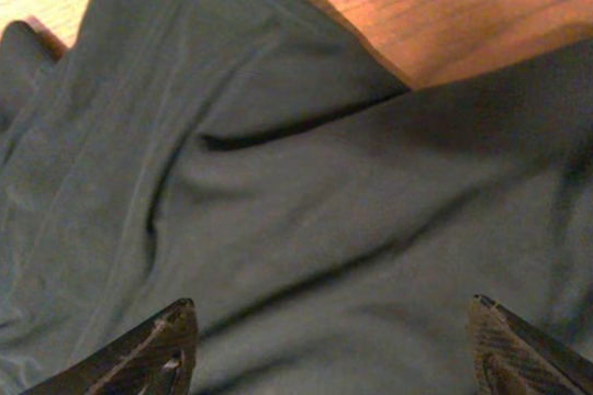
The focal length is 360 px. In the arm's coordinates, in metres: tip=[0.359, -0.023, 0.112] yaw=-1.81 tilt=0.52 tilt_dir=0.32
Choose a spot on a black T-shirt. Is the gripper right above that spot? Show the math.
Black T-shirt: at (224, 170)
Where the gripper would land: (389, 256)
Gap right in the picture ≈ -0.112 m
Gap up in the picture ≈ 0.053 m
Picture right, in the arm's axes = (cos(yaw), sin(yaw)) = (cos(-1.81), sin(-1.81)) = (-0.237, -0.972)
Picture up, in the arm's axes = (-sin(yaw), cos(yaw)) = (0.972, -0.237)
Move = gap right · picture right + gap up · picture up = -0.112 · (-0.237, -0.972) + 0.053 · (0.972, -0.237) = (0.078, 0.096) m
Goal = tip + move = (0.359, -0.023) + (0.078, 0.096) = (0.437, 0.073) m
Length of the move = √(0.078² + 0.096²) = 0.124 m
Lined up (within 0.02 m)? 0.124 ≥ 0.02, so no
